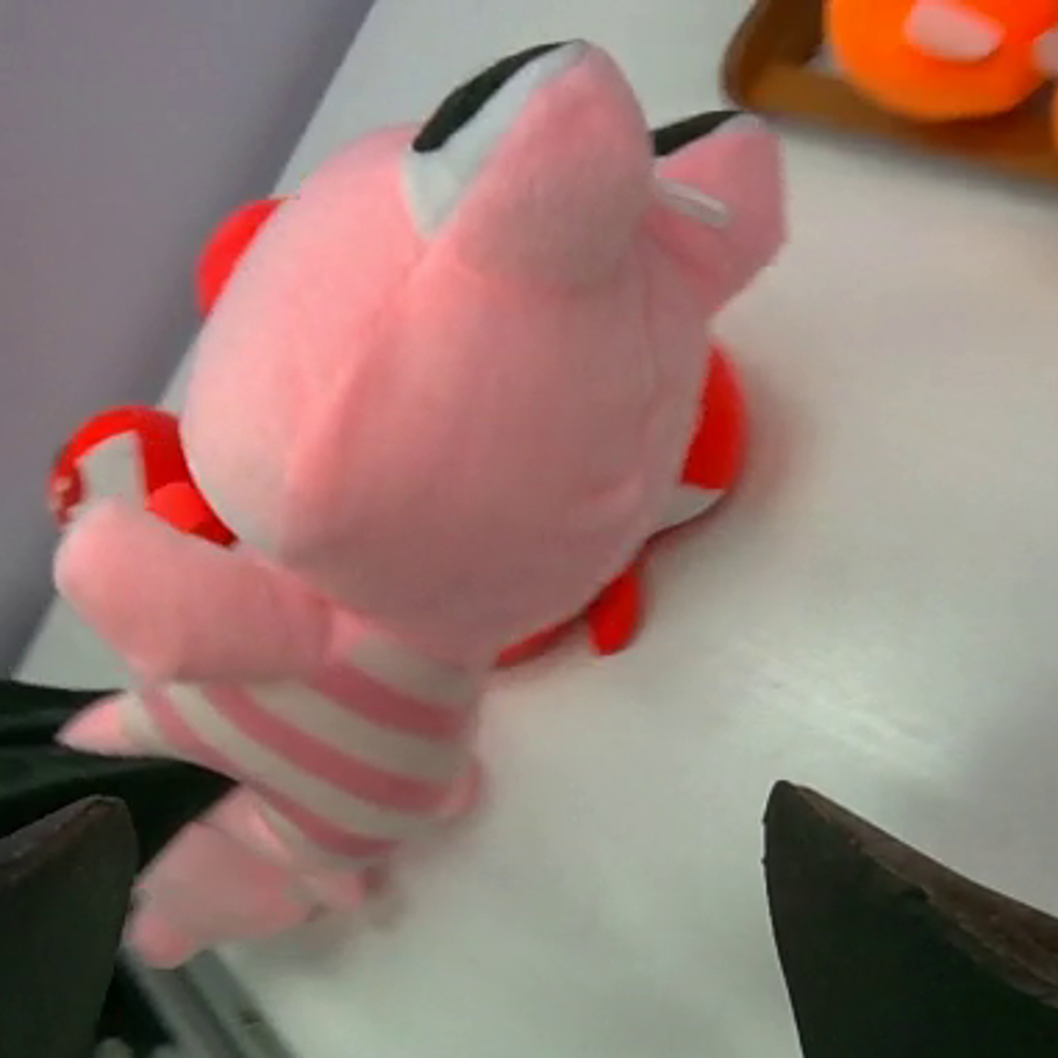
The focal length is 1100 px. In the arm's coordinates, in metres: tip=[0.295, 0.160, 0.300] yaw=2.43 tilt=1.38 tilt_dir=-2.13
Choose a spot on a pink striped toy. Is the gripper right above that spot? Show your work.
Pink striped toy: at (451, 373)
Where the gripper would land: (1030, 1030)
Offset right in the image: about 0.003 m
Offset up in the image: about 0.074 m
Image right, in the arm's axes = (cos(yaw), sin(yaw)) = (cos(2.43), sin(2.43)) = (-0.757, 0.653)
Image up, in the arm's axes = (-sin(yaw), cos(yaw)) = (-0.653, -0.757)
Move = offset right * image right + offset up * image up = 0.003 * (-0.757, 0.653) + 0.074 * (-0.653, -0.757) = (-0.051, -0.054) m
New position = tip + move = (0.295, 0.160) + (-0.051, -0.054) = (0.244, 0.106) m
Length of the move = sqrt((-0.051)^2 + (-0.054)^2) = 0.074 m
Lined up (within 0.02 m)? 0.074 >= 0.02, so no
